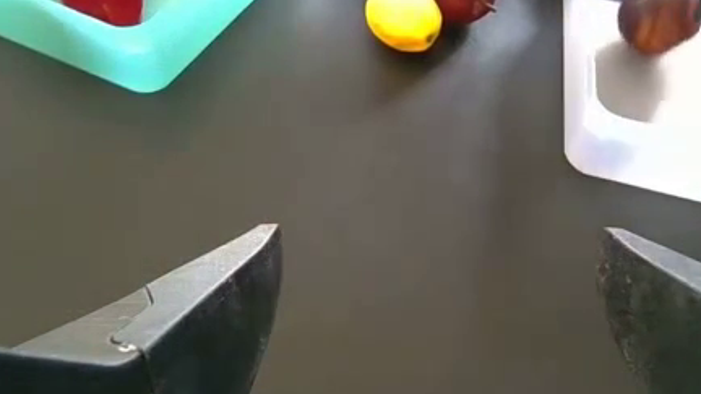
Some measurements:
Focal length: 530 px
Would the left-right distance between the dark red apple @ (x=661, y=13) and the lemon @ (x=403, y=13) start shrinking if the dark red apple @ (x=661, y=13) rolled toward the right of the picture?
no

Of the two ends of the x-interval covering the lemon @ (x=403, y=13) and the dark red apple @ (x=661, y=13), which, left or right, is set by the dark red apple @ (x=661, y=13)?
right

